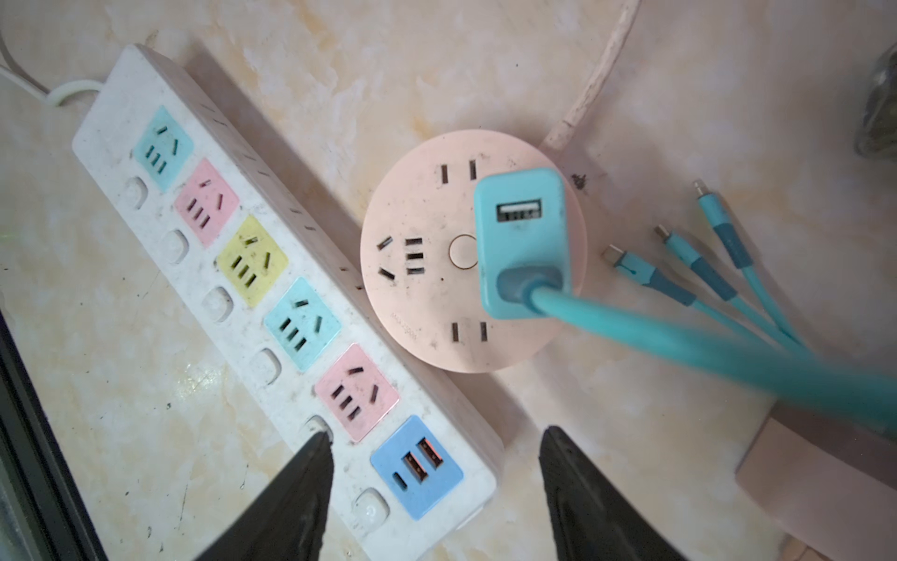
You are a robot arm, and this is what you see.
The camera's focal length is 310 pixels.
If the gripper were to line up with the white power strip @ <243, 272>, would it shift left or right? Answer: Going by the photo, left.
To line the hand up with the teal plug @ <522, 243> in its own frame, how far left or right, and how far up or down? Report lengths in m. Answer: Shift 0.026 m to the right and 0.053 m up.
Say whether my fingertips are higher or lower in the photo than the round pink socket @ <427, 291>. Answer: In the photo, the fingertips appear lower than the round pink socket @ <427, 291>.
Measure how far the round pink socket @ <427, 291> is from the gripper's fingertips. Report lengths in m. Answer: 0.063 m in a straight line.
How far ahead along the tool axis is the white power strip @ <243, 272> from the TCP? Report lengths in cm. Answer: Roughly 8.6 cm.
